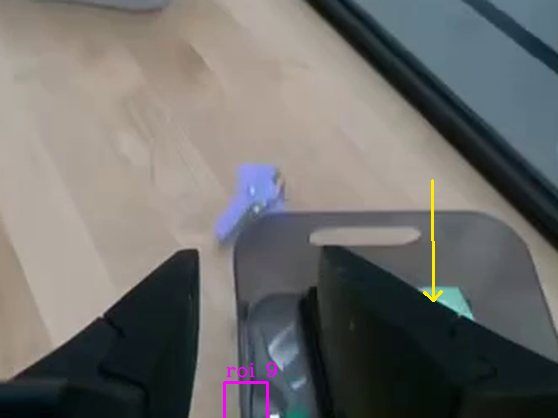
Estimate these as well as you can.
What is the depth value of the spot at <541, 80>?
~1.626 meters
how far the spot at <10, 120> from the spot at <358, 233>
~0.271 meters
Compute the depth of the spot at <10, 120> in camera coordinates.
~0.385 meters
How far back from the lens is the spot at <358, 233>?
~0.288 meters
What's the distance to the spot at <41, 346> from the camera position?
~0.306 meters
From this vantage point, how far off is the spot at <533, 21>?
~1.757 meters
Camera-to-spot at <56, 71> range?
~0.413 meters
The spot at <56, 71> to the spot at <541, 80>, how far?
~1.537 meters
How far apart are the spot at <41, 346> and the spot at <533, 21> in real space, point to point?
~1.835 meters
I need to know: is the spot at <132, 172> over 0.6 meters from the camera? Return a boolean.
false
